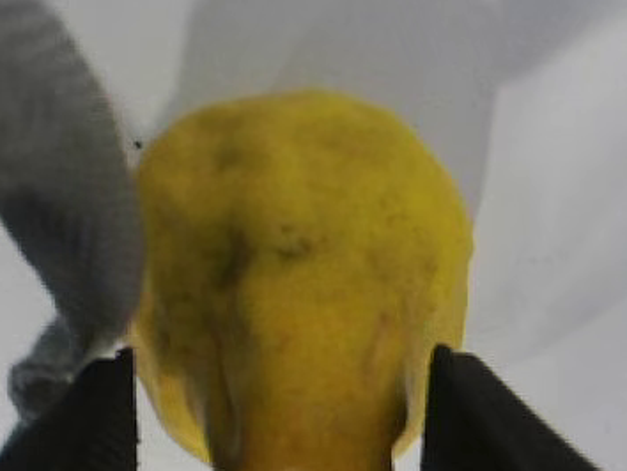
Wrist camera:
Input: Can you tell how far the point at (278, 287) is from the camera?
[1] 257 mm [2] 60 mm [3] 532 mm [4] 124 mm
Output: 4
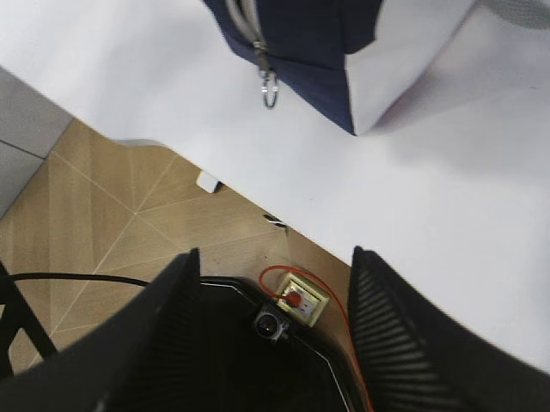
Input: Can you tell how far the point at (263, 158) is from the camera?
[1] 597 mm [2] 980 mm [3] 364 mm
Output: 3
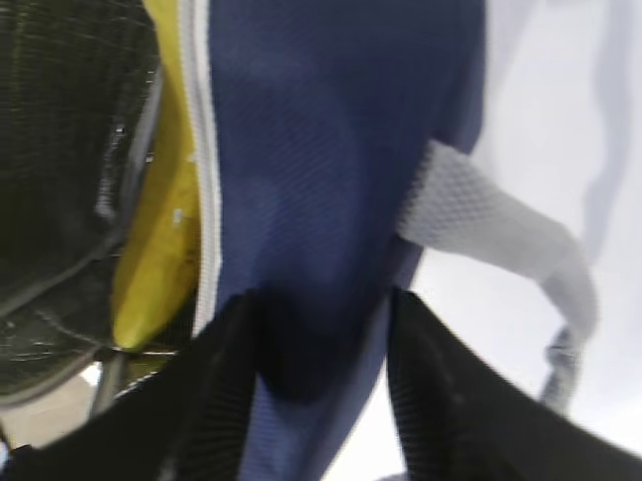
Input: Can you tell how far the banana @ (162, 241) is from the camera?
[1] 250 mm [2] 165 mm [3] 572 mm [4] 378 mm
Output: 1
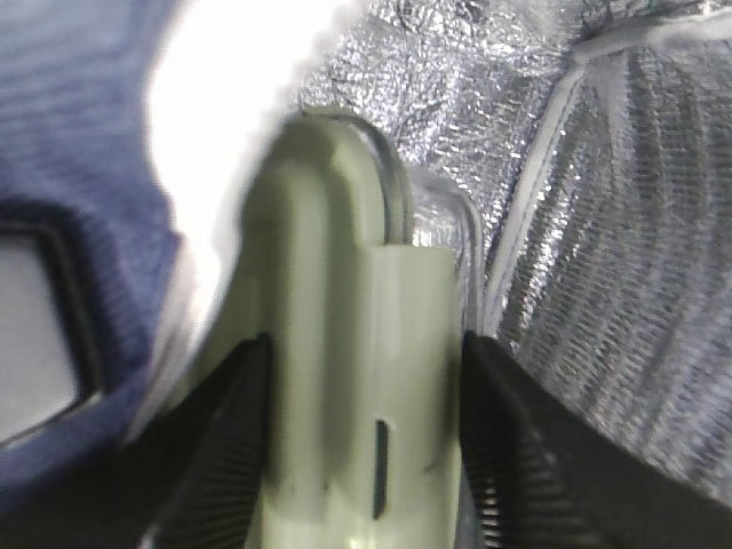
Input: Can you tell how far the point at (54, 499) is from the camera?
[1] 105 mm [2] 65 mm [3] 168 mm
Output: 2
